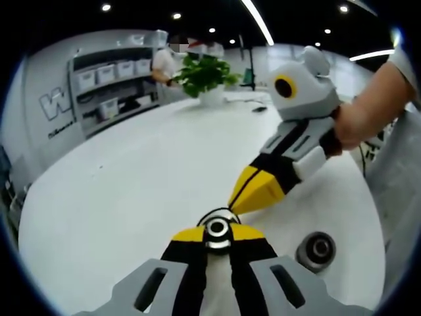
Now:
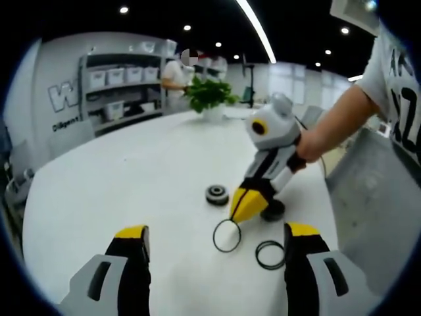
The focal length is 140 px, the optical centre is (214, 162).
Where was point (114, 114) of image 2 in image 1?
[109, 112]
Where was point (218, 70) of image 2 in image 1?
[214, 56]
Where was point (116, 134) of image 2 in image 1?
[104, 134]
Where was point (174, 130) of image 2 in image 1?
[166, 120]
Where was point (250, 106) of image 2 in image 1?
[252, 89]
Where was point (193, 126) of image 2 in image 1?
[191, 113]
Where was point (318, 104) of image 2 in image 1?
hidden
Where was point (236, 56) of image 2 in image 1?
[232, 41]
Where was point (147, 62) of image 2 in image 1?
[138, 55]
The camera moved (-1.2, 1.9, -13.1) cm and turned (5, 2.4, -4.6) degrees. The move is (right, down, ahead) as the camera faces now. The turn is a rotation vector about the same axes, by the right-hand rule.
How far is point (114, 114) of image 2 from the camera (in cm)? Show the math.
Match in image 1: (109, 112)
Lens distortion: too large to triangulate
Estimated depth ≈ 168.9 cm
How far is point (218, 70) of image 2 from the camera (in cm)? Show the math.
Match in image 1: (214, 56)
Lens distortion: too large to triangulate
Estimated depth ≈ 378.2 cm
